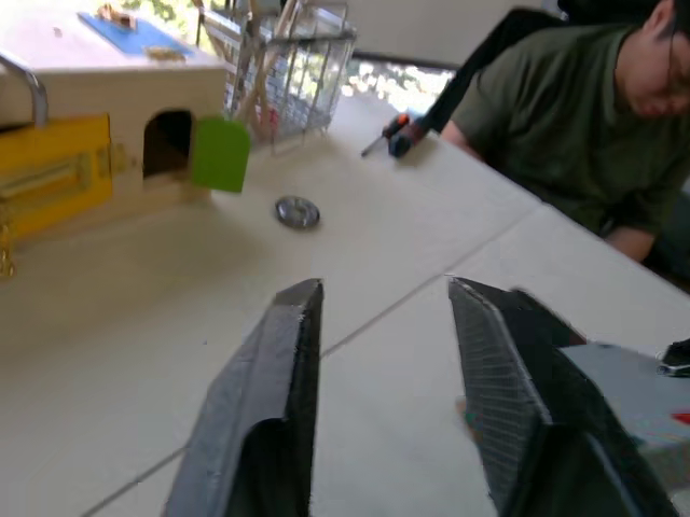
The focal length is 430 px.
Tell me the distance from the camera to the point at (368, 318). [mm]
320 mm

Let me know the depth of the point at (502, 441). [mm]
69 mm

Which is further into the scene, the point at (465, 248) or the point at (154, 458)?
the point at (465, 248)

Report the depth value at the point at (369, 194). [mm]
460 mm

